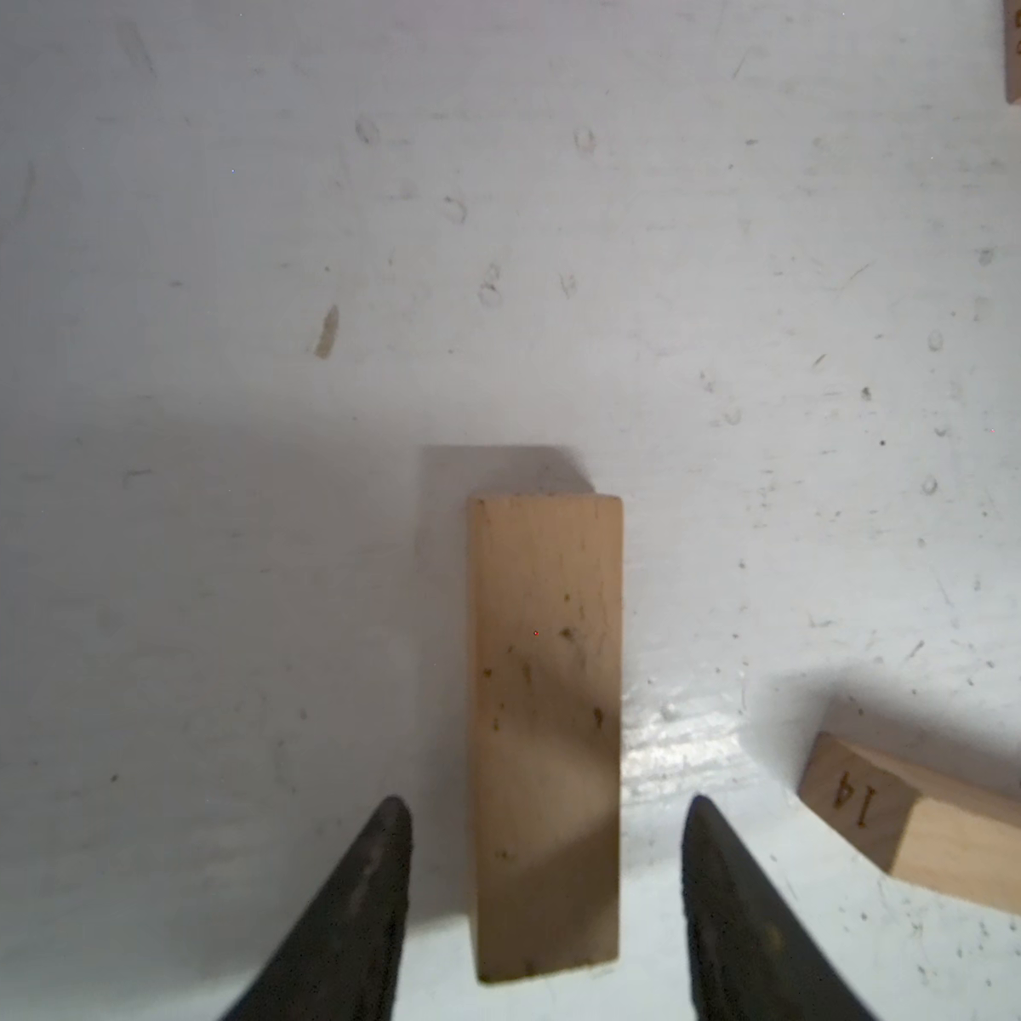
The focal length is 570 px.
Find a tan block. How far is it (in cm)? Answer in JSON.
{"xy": [543, 671], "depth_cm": 9.3}
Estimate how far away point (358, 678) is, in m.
0.101
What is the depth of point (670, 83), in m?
0.106
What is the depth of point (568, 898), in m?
0.096
